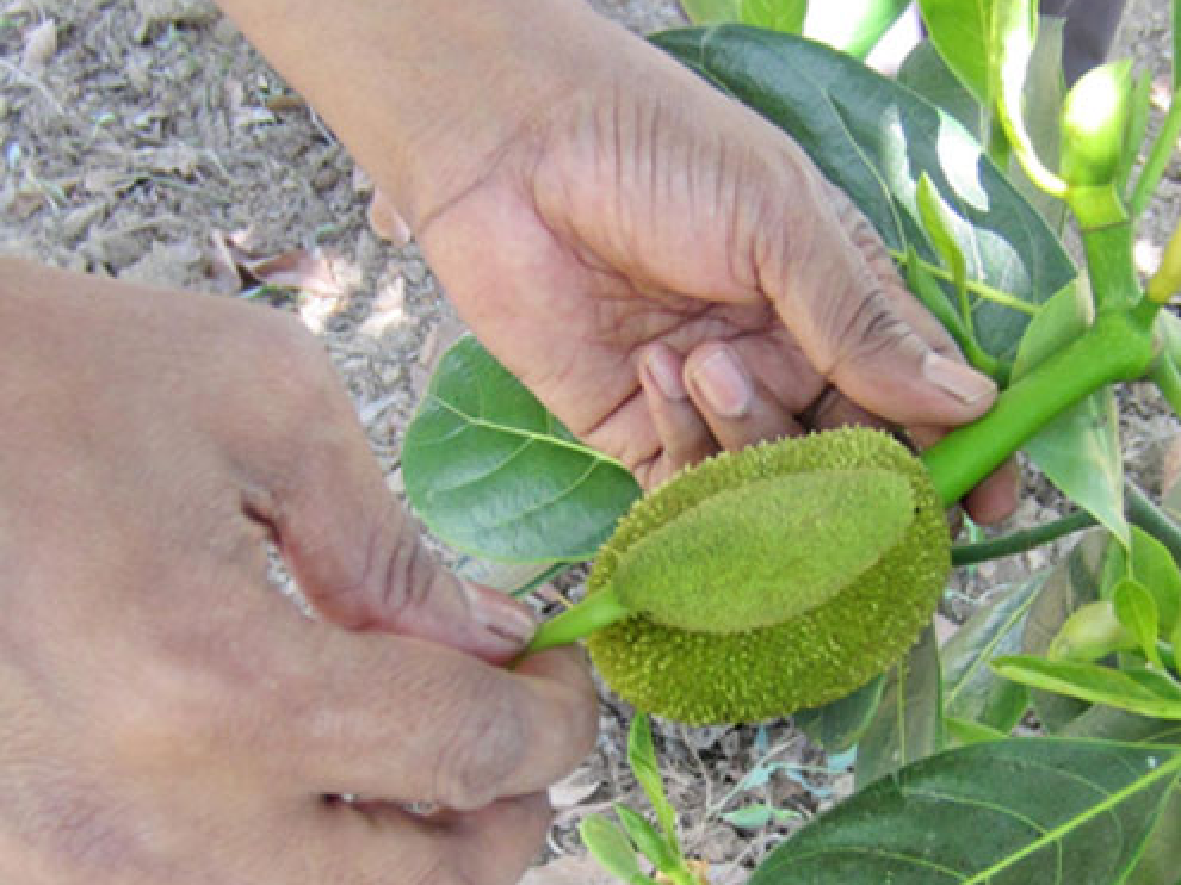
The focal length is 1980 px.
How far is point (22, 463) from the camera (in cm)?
30.9
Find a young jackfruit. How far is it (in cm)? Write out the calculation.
Position in the image: (769, 578)
Edge pixels: (592, 659), (936, 497)
Span in pixels = √((936 - 592)² + (659 - 497)²) = 380 px
Actual span ≈ 6.8 cm
Depth = focal length · actual span / span in pixels = 1980 · 6.8 / 380 = 35.4 cm
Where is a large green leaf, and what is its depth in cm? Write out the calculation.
Position in the image: (888, 161)
Edge pixels: (669, 32), (1055, 289)
Span in pixels = √((1055 - 669)² + (289 - 32)²) = 464 px
Actual span ≈ 9.8 cm
Depth = focal length · actual span / span in pixels = 1980 · 9.8 / 464 = 41.8 cm
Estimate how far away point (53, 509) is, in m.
0.308
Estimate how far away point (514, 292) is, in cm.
43.6
